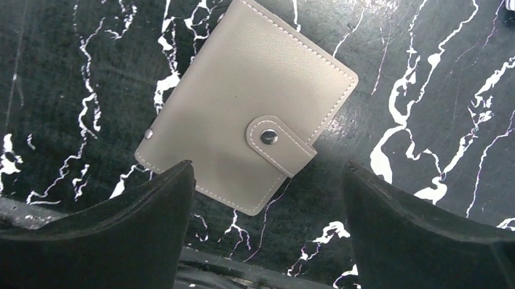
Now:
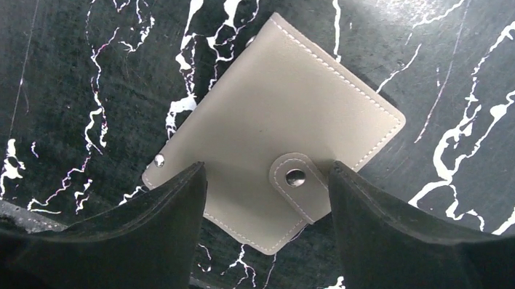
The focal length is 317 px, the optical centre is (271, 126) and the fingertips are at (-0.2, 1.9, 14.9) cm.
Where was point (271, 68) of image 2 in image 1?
[241, 41]
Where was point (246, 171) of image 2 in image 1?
[226, 136]
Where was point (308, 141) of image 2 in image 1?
[277, 103]
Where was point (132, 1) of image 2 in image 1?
out of view
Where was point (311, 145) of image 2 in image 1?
[280, 106]
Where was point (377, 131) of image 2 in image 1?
[336, 89]
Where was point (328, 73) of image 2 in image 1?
[289, 40]
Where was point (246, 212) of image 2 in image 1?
[231, 176]
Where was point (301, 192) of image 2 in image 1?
[276, 149]
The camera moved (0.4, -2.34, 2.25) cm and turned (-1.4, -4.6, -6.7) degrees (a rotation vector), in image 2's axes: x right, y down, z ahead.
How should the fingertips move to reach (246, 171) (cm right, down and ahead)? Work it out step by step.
Match in image 1: (226, 136)
Lens distortion: small
Without the rotation = (226, 136) rotated by (1.4, 4.6, 6.7) degrees = (251, 124)
Parallax in y = 124 − 171 = -47 px
Pixels from centre = 124 − 126 = -2 px
Depth = (focal length × move down − pixels from centre × move ahead) ÷ parallax = (317 × (-2.34) − (-2) × 2.25) ÷ (-47) = (-741.78 − (-4.5)) ÷ (-47) = -737.28 ÷ (-47) = 15.7 cm
Right of the camera = (x − centre x) × depth ÷ focal length = (246 − 271) × 15.7 ÷ 317 = -1.2 cm
Down from the camera = (y − centre y) × depth ÷ focal length = (171 − 126) × 15.7 ÷ 317 = 2.2 cm
Offset = (right, down, depth) − fingertips = (-1.2, 2.2, 15.7) − (-0.2, 1.9, 14.9) = (-1.0, 0.3, 0.8) cm
If I closed now, would that point be between the fingertips? yes
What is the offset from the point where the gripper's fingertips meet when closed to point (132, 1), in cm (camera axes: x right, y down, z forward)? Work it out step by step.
Match in image 1: out of view, so can't triangulate
Estimated depth ≈ 13.6 cm
Right of the camera = (x − centre x) × depth ÷ focal length = (132 − 271) × 13.6 ÷ 317 = -6.0 cm
Down from the camera = (y − centre y) × depth ÷ focal length = (1 − 126) × 13.6 ÷ 317 = -5.4 cm
Offset = (right, down, depth) − fingertips = (-6.0, -5.4, 13.6) − (-0.2, 1.9, 14.9) = (-5.8, -7.3, -1.3) cm
If I closed now, would that point be between the fingertips? no
